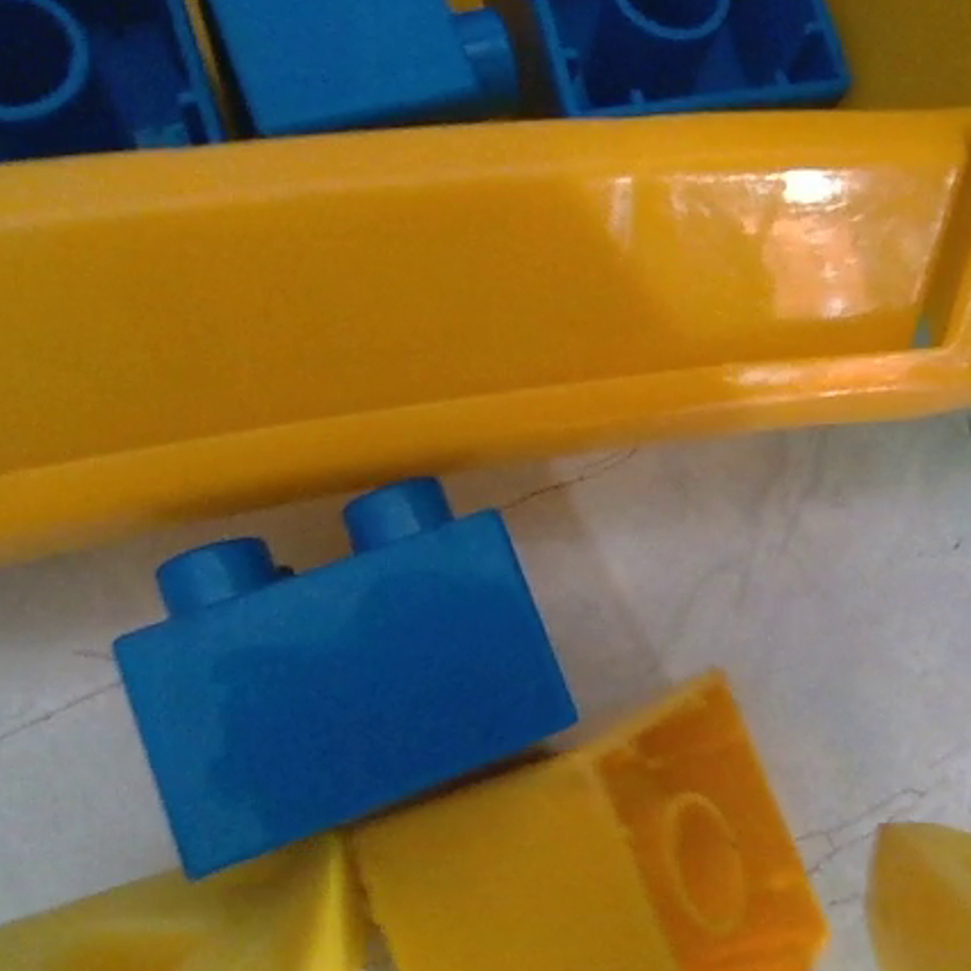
Is it wrong to say the blue brick at pixel <336, 680> isn't to the right of the yellow brick at pixel <589, 896>?
(A) yes
(B) no

B

Cropping slivers off the image's upper edge, which object is lost sooner, the yellow brick at pixel <589, 896> or the blue brick at pixel <336, 680>?
(A) the yellow brick
(B) the blue brick

B

Asked which side of the blue brick at pixel <336, 680> the yellow brick at pixel <589, 896> is on, which answer would be a lie, right or left?
(A) left
(B) right

A

